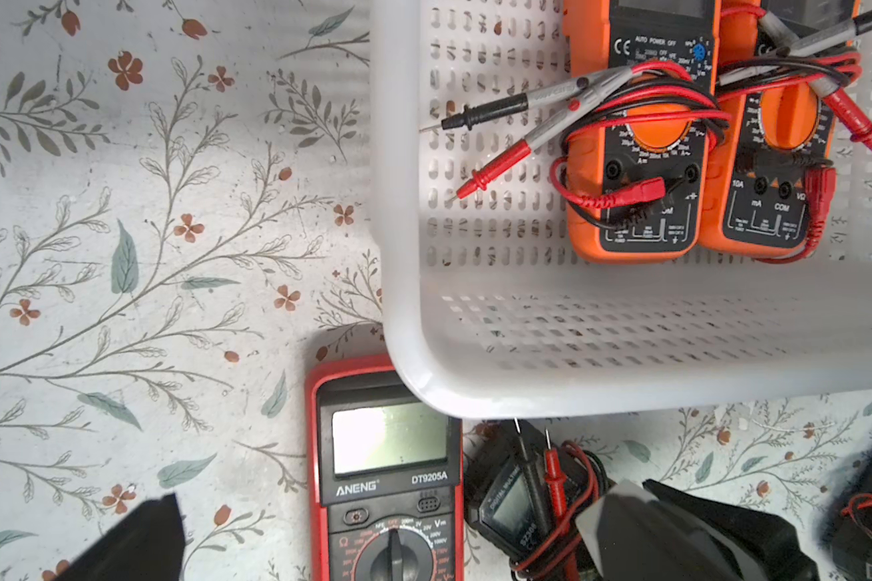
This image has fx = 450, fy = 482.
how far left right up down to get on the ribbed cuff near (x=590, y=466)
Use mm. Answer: This photo doesn't show any ribbed cuff.
Estimate the gripper-frame move that brings the fingertips to the red multimeter near (x=385, y=526). Use mm. Answer: right by 1 millimeter, down by 139 millimeters and forward by 95 millimeters
